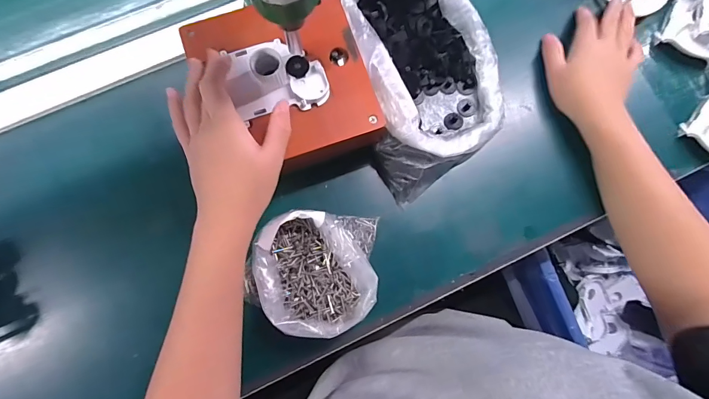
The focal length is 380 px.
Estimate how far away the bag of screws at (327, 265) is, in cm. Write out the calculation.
Endpoints: (246, 277), (378, 277)
Real span ≈ 12.3 cm
Span in the image = 378 - 246 = 132 px
Depth = focal length × real span / span in the image = 380 × 12.3 / 132 = 35.4 cm
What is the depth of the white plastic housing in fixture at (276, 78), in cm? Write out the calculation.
Endpoints: (229, 94), (323, 66)
Real span ≈ 8.5 cm
Span in the image = √((323 - 229)² + (94 - 66)²) = 98 px
Depth = focal length × real span / span in the image = 380 × 8.5 / 98 = 33.0 cm
